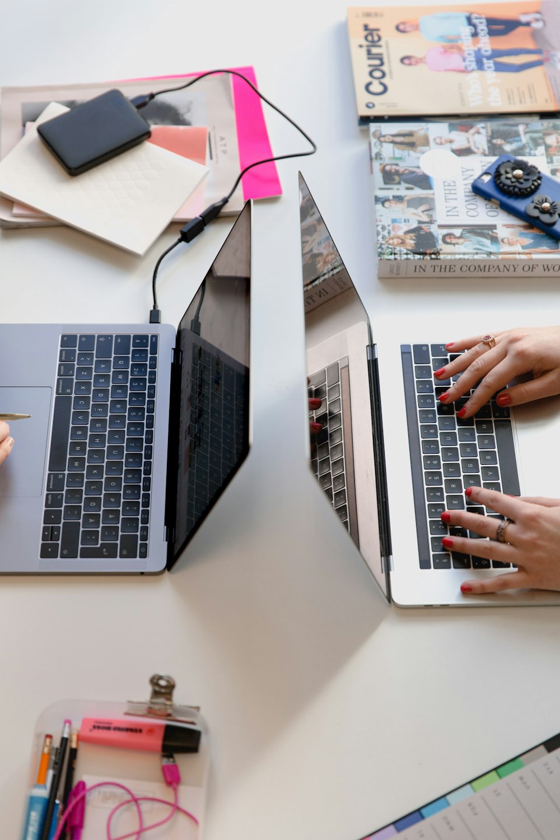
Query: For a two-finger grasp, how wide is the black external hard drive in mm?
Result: 78 mm
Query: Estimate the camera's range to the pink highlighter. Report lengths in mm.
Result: The pink highlighter sits about 951 mm away.
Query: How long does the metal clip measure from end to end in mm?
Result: I'd put the metal clip at 67 mm.
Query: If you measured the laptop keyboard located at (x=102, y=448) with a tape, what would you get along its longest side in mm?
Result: Roughly 240 mm at its longest.
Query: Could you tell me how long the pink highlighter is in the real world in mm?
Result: I make the pink highlighter about 111 mm.
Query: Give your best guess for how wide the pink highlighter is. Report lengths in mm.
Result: The pink highlighter: about 29 mm.
